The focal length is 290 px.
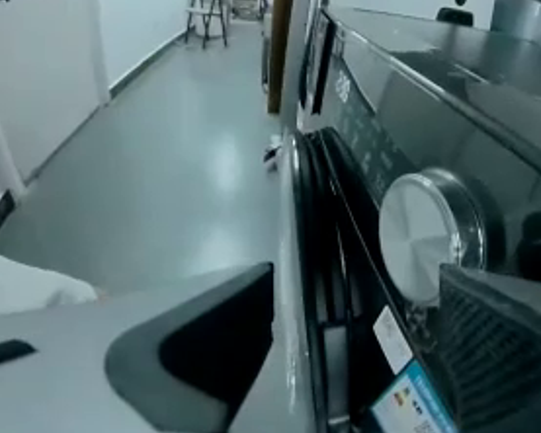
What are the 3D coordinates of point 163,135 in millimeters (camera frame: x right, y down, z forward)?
(-632, -434, 1699)

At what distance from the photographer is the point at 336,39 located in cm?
27.8

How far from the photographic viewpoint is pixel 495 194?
9.4 cm

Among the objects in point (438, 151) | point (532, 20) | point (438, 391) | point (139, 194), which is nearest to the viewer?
point (438, 151)

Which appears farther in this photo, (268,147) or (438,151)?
(268,147)

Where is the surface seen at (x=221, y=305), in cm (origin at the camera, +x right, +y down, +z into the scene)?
(-1.3, 2.3, 8.0)

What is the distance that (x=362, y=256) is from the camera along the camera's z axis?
24.3 centimetres

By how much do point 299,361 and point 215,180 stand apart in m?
1.210

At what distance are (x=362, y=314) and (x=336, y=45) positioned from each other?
0.274 metres

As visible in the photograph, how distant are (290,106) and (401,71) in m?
1.038

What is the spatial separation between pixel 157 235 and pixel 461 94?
1.190 m

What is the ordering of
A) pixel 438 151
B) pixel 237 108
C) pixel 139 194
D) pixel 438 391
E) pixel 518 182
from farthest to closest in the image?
pixel 237 108 → pixel 139 194 → pixel 438 391 → pixel 438 151 → pixel 518 182

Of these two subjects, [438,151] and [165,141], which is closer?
[438,151]

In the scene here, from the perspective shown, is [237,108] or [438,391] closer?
[438,391]

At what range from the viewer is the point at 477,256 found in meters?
0.102

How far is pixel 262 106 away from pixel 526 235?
6.899 feet

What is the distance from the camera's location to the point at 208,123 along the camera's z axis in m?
1.810

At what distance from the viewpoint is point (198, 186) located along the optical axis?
54.70 inches

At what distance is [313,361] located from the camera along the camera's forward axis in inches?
10.76

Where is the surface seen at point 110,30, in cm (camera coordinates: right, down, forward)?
(-122.0, -119.4, 180.4)

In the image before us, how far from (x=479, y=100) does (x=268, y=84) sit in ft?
6.286

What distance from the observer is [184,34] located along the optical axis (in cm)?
335.3

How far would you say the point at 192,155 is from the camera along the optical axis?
1.565 meters
